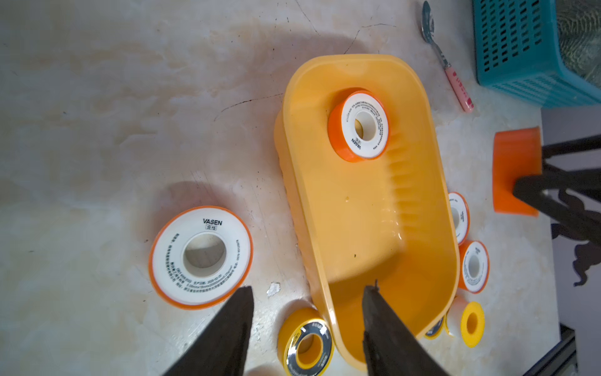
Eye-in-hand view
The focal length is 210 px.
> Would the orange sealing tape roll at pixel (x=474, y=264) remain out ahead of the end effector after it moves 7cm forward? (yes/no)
yes
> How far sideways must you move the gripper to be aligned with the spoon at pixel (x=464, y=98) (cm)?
25.8cm to the right
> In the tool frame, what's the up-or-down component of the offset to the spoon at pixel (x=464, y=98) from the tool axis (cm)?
4.6cm up
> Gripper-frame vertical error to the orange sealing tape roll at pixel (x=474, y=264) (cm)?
15.5cm down
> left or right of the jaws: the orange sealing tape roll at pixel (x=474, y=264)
right
